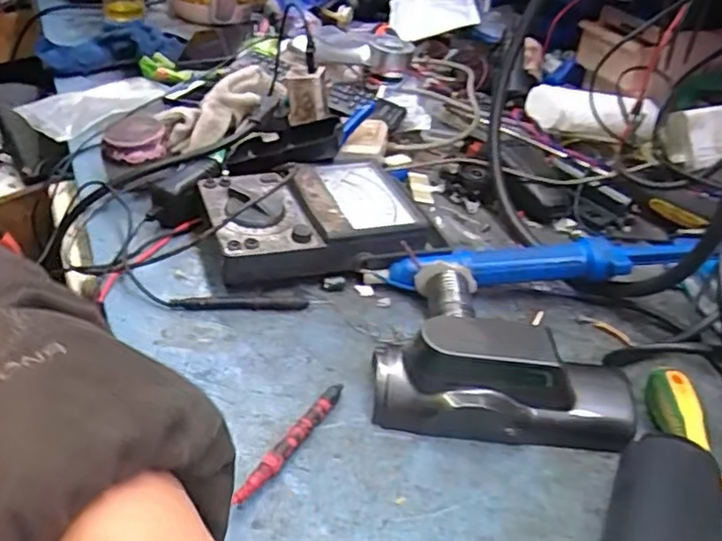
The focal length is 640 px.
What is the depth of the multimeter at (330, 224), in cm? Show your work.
Edges: (214, 258), (434, 228)
True size ≈ 18.3 cm
Size in pixels = √((434 − 214)² + (258 − 228)²) = 222 px
Distance = focal length × true size / size in pixels = 640 × 18.3 / 222 = 52.8 cm
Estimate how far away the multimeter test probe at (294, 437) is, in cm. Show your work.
Edges: (339, 384), (235, 505)
True size ≈ 9.3 cm
Size in pixels = √((339 − 235)² + (505 − 384)²) = 160 px
Distance = focal length × true size / size in pixels = 640 × 9.3 / 160 = 37.2 cm
